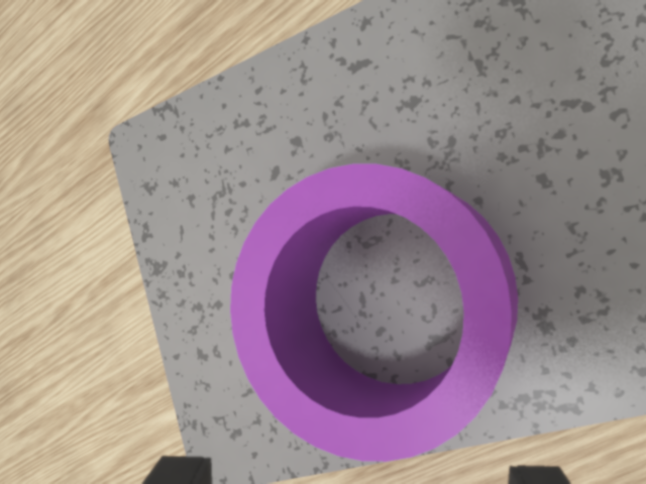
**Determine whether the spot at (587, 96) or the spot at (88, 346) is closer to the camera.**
the spot at (587, 96)

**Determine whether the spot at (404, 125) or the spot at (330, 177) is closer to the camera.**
the spot at (330, 177)

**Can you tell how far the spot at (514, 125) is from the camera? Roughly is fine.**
21 centimeters

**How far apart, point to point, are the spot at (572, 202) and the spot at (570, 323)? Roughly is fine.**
5 centimeters

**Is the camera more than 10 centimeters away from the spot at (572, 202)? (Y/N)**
Y

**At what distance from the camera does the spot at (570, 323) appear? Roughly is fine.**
20 centimeters

